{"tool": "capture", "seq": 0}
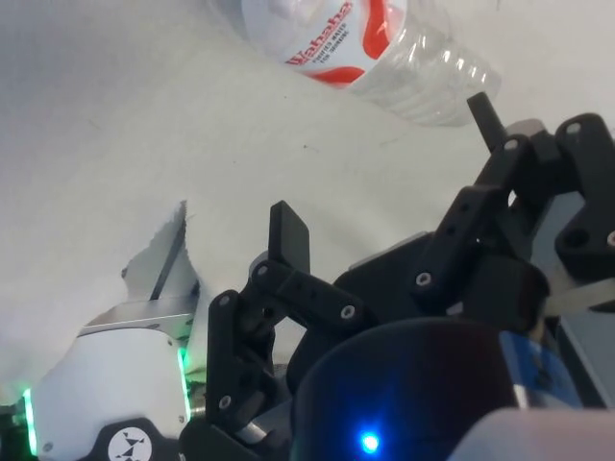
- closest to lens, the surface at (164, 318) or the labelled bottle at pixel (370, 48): the labelled bottle at pixel (370, 48)
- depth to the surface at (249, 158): 0.431 metres
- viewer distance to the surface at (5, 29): 0.285 metres
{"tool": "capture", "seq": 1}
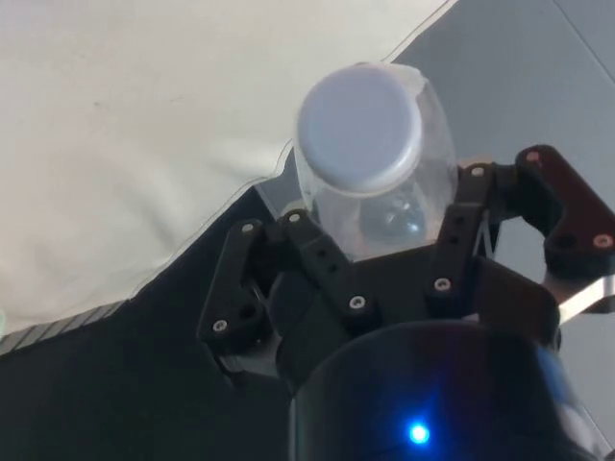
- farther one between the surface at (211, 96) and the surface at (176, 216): the surface at (176, 216)
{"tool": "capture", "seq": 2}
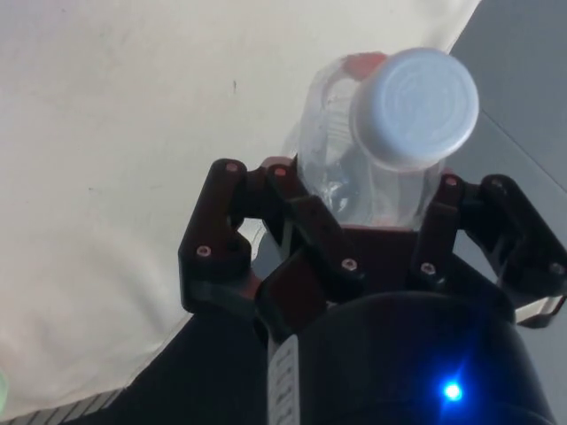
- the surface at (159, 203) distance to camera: 0.579 metres
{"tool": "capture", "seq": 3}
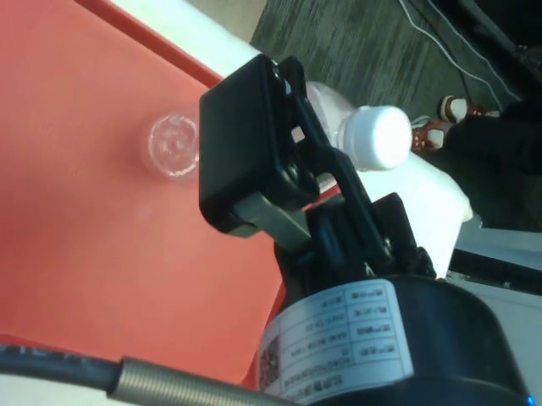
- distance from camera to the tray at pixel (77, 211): 0.399 metres
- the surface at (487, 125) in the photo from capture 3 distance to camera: 1.586 metres
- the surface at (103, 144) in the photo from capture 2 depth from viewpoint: 0.457 metres
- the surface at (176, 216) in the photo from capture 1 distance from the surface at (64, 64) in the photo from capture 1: 0.382 metres
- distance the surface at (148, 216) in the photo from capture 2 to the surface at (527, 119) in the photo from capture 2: 0.986 metres
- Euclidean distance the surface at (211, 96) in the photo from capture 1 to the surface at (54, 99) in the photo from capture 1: 0.148 metres
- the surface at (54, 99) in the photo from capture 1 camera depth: 0.396 metres
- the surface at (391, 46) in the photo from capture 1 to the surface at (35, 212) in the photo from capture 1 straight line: 0.401 metres
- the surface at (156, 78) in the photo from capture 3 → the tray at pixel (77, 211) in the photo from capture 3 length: 0.126 metres
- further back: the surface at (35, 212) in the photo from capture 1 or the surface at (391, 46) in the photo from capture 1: the surface at (391, 46) in the photo from capture 1
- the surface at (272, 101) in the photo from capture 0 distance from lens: 0.389 metres
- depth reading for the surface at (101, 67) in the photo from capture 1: 0.392 metres
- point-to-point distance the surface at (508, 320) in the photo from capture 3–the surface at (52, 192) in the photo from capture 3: 1.282 metres
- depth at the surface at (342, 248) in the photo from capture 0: 0.609 metres
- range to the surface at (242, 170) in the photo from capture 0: 0.442 metres
